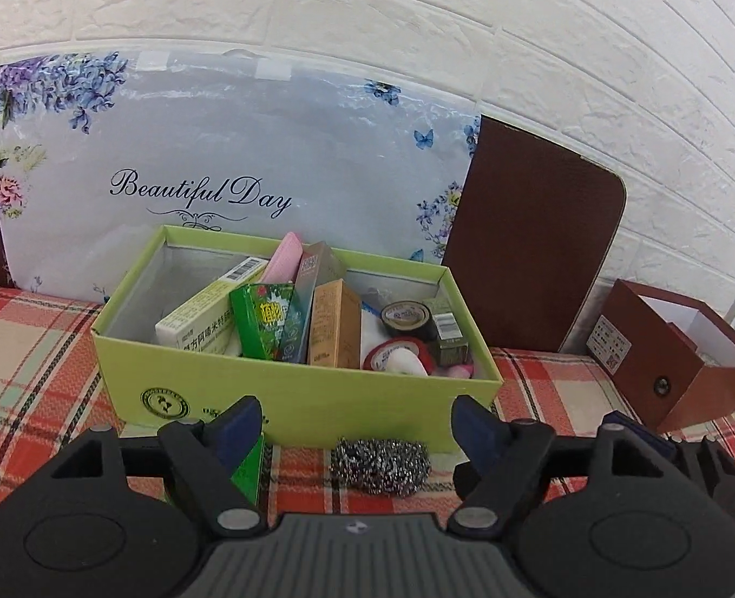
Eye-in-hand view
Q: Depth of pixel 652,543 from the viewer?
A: 4.4 cm
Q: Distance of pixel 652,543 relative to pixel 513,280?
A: 40.0 cm
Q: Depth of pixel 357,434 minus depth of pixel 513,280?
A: -14.7 cm
